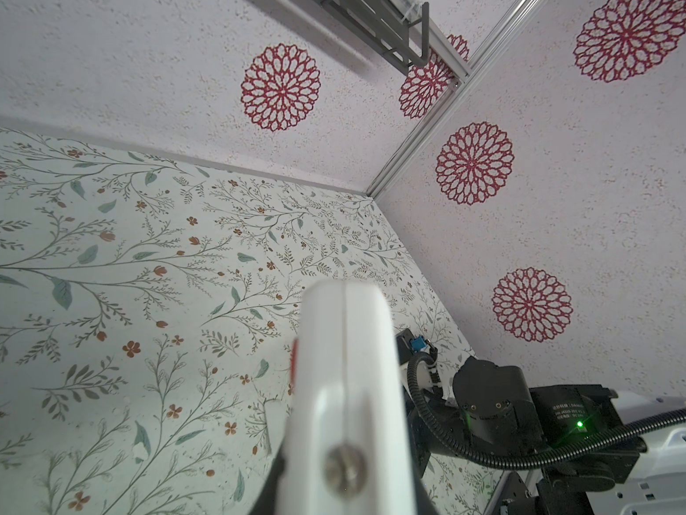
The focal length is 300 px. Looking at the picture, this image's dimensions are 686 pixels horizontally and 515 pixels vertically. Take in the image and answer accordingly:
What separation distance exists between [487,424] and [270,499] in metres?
0.283

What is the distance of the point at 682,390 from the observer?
57.2 cm

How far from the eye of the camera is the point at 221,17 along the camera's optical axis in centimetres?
45.8

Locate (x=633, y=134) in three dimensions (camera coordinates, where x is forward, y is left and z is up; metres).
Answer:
(0.596, -0.595, 0.236)

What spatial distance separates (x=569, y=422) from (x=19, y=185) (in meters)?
0.662

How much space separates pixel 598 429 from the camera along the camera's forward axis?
0.285m

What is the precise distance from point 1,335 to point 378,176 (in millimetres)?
893

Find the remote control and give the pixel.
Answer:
(344, 357)

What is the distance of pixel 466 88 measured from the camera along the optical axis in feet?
2.634

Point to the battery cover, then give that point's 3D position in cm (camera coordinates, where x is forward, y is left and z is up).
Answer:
(274, 420), at (37.1, 8.5, -18.9)

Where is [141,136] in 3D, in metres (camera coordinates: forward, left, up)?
(0.527, 0.360, 0.202)

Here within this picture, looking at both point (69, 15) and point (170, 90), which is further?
point (170, 90)

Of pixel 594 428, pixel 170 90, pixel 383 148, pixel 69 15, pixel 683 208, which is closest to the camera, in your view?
pixel 594 428

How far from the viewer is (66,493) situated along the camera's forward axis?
0.796ft

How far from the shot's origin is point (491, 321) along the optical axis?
0.799m

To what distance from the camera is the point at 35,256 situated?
32.5cm

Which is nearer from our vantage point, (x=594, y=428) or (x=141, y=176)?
(x=594, y=428)

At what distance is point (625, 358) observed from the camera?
624mm

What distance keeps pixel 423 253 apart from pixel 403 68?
1.659 feet
